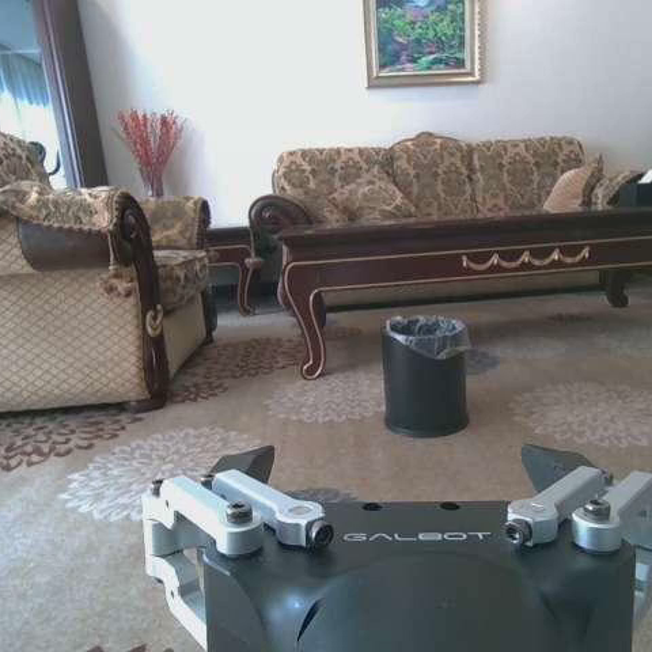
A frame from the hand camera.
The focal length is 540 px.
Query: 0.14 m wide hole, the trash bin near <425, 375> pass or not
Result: no
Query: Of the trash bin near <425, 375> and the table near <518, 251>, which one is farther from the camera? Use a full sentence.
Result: Depth comparison of the table near <518, 251> and the trash bin near <425, 375>: the farther is the table.
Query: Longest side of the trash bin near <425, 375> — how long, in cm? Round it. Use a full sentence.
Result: Taking its longest dimension, the trash bin near <425, 375> measures about 32 cm.
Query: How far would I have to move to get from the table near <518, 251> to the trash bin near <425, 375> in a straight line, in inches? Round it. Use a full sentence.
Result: distance from the table near <518, 251> to the trash bin near <425, 375> is roughly 30 in
